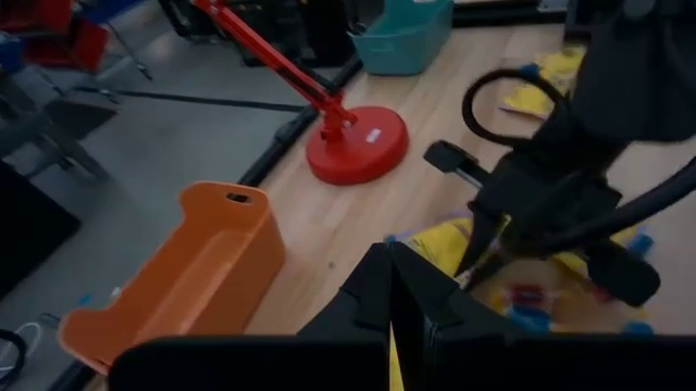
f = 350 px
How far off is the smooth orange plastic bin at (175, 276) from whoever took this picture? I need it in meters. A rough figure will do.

0.4

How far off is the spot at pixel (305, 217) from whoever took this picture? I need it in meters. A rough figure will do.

0.4

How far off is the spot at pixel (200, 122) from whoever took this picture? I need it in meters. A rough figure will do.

2.5

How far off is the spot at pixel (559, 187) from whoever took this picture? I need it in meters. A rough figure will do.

0.2

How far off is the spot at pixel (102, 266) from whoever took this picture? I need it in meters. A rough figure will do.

1.8

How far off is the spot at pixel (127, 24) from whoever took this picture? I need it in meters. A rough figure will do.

3.6

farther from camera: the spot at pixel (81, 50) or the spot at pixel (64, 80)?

spot at pixel (64, 80)

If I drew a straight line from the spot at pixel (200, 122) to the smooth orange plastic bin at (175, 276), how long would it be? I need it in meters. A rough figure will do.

2.4

